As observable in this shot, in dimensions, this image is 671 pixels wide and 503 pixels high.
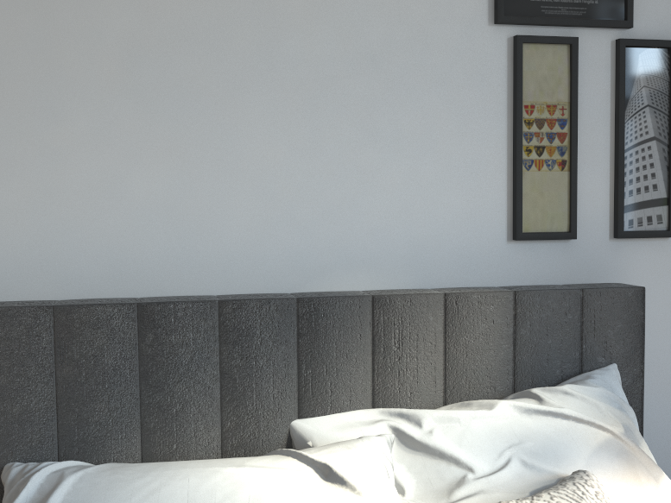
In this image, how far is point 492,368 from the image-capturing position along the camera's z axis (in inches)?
69.1

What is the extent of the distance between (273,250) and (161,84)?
0.46m

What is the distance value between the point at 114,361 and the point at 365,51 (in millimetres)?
917

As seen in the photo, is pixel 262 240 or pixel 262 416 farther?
pixel 262 240

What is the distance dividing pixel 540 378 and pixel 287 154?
78cm

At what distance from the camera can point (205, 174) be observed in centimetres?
176

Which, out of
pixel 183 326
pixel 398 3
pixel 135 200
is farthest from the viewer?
pixel 398 3

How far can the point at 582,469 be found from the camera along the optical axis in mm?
1519

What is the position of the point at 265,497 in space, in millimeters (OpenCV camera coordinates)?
(-127, 445, 1381)

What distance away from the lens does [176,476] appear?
143cm

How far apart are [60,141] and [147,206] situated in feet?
0.78

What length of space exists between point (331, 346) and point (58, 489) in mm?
618

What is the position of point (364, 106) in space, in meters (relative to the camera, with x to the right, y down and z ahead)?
(0.07, -0.35, 1.83)

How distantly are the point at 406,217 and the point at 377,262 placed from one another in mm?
130

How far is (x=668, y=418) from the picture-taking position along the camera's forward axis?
2051mm

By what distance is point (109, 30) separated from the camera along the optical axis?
170cm

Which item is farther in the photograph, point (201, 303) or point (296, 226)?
point (296, 226)

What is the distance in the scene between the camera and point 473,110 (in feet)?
6.20

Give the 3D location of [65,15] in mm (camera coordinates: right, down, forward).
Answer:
(-598, -523, 1674)

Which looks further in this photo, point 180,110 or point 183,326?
point 180,110

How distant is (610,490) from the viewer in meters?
1.49

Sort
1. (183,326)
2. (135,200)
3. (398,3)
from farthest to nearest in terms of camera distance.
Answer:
(398,3)
(135,200)
(183,326)

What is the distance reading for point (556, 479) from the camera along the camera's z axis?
1.51 meters
